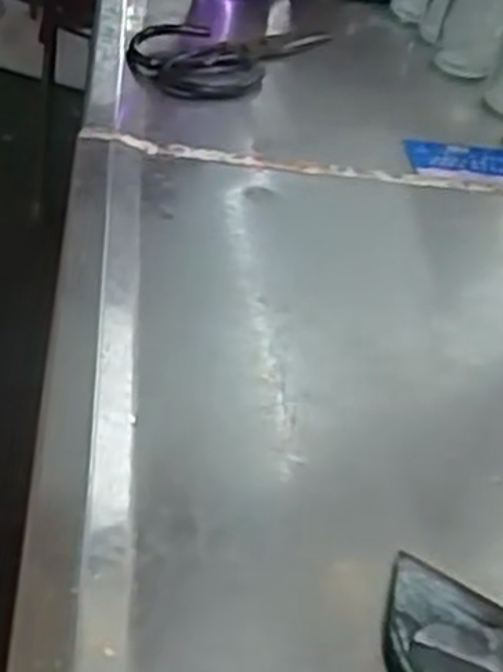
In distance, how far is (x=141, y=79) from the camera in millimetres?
742

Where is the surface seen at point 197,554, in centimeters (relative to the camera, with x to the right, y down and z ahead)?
(-2.3, 8.8, 39.8)

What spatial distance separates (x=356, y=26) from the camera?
3.048ft

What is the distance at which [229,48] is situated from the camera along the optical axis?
0.78 m

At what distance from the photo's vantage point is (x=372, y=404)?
778 millimetres

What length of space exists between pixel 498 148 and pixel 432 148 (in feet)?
0.19

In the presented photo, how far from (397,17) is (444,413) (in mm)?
394

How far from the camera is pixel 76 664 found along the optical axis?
33.6 centimetres

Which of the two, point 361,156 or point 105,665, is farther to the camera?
point 361,156

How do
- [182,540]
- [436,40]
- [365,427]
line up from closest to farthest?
[182,540] → [365,427] → [436,40]

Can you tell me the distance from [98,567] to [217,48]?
1.710 feet

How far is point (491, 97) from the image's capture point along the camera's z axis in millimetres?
817

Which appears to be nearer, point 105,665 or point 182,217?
point 105,665

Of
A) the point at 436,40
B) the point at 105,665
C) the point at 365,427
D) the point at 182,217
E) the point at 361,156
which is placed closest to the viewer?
the point at 105,665

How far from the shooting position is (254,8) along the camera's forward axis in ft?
2.92

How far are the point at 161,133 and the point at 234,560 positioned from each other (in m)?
0.37

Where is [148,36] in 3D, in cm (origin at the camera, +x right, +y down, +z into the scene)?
(-8.5, -24.5, 78.0)

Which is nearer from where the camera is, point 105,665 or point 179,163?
point 105,665

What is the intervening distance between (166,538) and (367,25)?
670 mm

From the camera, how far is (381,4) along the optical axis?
3.101 feet

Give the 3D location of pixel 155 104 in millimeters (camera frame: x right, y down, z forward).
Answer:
(-73, -175, 720)

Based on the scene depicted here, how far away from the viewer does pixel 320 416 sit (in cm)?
78.2

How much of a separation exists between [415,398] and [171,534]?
403 mm
